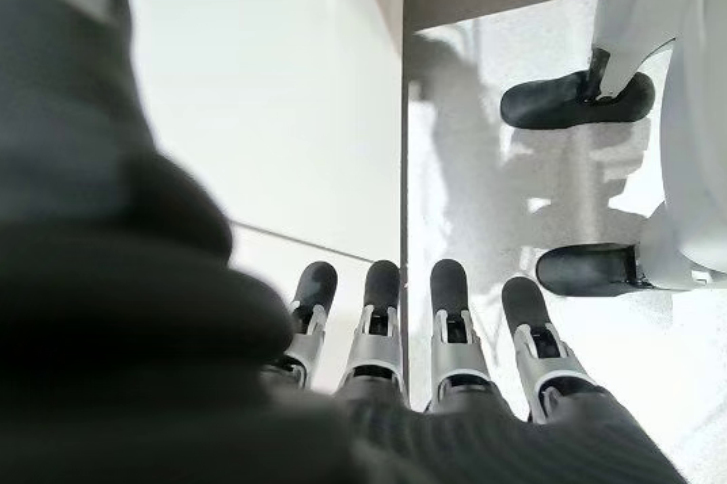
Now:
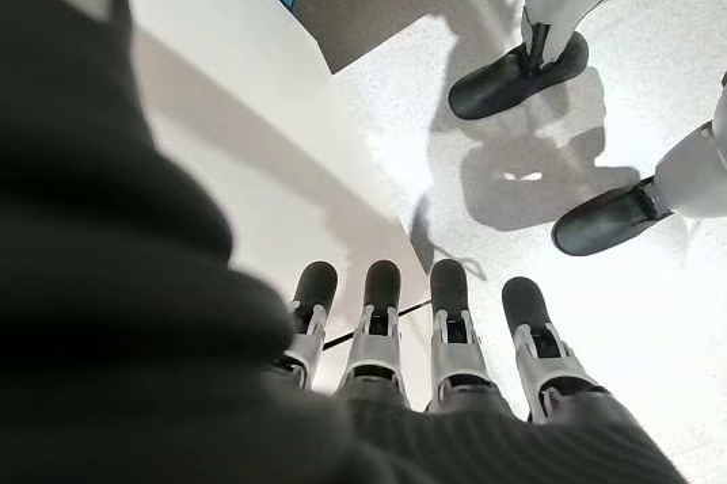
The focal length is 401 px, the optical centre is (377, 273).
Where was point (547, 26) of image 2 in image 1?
[607, 55]
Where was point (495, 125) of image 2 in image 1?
[534, 141]
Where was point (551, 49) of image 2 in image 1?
[610, 82]
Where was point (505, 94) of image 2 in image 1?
[555, 113]
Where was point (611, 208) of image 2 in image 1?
[598, 256]
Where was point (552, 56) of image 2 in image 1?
[611, 90]
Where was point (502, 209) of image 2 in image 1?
[504, 224]
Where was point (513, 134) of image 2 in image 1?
[546, 155]
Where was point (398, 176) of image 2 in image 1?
[425, 151]
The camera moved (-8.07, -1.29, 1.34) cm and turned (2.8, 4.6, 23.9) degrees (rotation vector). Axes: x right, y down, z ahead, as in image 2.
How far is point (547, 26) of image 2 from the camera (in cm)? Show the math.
Match in image 1: (607, 55)
Lens distortion: small
With the camera's turn undone = (607, 55) rotated by (-2.8, -4.6, -23.9) degrees = (465, 23)
Parallax in x = 465 − 547 = -82 px
Pixels from centre = 465 − 377 = 88 px
Depth = (focal length × move right − pixels from centre × move ahead) / parallax = (401 × (-8.07) − 88 × 1.34) / (-82) = (-3236.07 − 117.92) / (-82) = -3353.99 / (-82) = 40.9 cm
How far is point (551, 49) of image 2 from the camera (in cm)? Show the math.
Match in image 1: (610, 82)
Lens distortion: small
With the camera's turn undone = (610, 82) rotated by (-2.8, -4.6, -23.9) degrees = (478, 44)
Parallax in x = 478 − 551 = -73 px
Pixels from centre = 478 − 377 = 101 px
Depth = (focal length × move right − pixels from centre × move ahead) / parallax = (401 × (-8.07) − 101 × 1.34) / (-73) = (-3236.07 − 135.34) / (-73) = -3371.41 / (-73) = 46.2 cm
